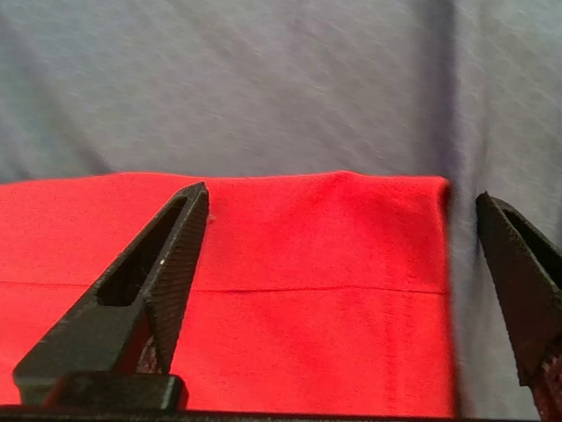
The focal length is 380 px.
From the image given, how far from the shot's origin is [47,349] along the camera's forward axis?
2.66 inches

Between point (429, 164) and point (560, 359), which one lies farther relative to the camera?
point (429, 164)

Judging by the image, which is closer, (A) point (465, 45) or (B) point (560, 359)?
(B) point (560, 359)

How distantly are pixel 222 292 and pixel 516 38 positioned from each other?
0.449 ft

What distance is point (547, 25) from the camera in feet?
0.40

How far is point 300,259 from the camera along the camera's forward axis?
0.446 feet

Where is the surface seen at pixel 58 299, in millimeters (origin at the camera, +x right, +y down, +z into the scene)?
(-83, 33, 148)

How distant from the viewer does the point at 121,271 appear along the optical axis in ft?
0.28

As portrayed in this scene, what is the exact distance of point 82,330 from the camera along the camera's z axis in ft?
0.23

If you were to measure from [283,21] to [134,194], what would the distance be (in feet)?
0.28

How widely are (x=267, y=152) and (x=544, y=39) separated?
0.340ft

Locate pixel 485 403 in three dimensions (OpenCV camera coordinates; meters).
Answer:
(0.070, 0.066, 0.123)

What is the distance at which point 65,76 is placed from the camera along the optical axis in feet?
0.49

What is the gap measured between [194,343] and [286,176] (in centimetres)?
7.0

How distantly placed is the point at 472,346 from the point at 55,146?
0.17 meters

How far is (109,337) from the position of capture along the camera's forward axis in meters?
0.07

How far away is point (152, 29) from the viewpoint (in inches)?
5.77

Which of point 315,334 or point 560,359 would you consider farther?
point 315,334

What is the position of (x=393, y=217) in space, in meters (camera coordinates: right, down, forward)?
(0.039, 0.002, 0.128)

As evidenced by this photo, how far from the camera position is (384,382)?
0.13m

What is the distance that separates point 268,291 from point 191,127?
0.220ft
